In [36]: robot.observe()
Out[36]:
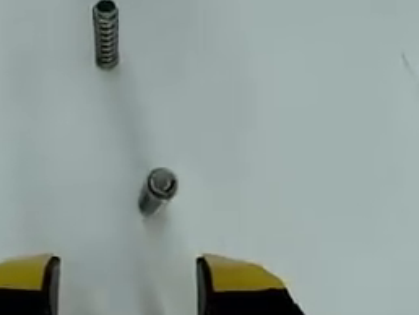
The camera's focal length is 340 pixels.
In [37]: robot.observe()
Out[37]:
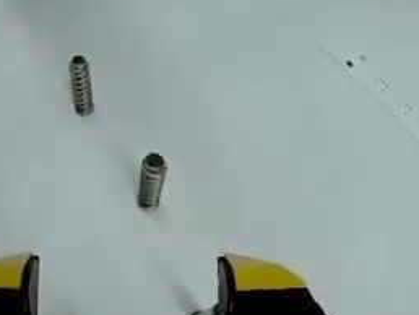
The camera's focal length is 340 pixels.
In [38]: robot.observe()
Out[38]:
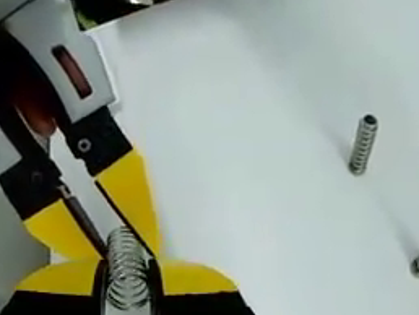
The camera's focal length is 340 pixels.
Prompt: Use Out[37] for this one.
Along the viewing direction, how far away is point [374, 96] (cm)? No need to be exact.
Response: 38

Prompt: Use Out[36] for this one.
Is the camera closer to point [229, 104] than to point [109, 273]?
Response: No

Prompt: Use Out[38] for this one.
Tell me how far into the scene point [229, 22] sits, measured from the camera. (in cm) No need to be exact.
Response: 46

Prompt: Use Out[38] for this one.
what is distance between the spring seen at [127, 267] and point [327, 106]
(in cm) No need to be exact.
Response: 27

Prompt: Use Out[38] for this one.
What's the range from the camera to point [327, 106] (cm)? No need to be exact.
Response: 33

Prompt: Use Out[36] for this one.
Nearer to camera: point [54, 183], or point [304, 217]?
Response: point [54, 183]

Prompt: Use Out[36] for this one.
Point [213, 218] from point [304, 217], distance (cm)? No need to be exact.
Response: 7

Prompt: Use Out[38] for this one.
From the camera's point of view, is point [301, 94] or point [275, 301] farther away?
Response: point [301, 94]

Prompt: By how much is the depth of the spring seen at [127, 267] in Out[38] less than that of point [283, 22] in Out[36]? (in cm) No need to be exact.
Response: 16

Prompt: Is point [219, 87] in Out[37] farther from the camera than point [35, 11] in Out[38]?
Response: Yes

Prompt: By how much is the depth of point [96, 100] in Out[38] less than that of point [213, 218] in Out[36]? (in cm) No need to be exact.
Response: 8

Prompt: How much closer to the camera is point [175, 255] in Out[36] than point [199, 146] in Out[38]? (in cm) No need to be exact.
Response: 12

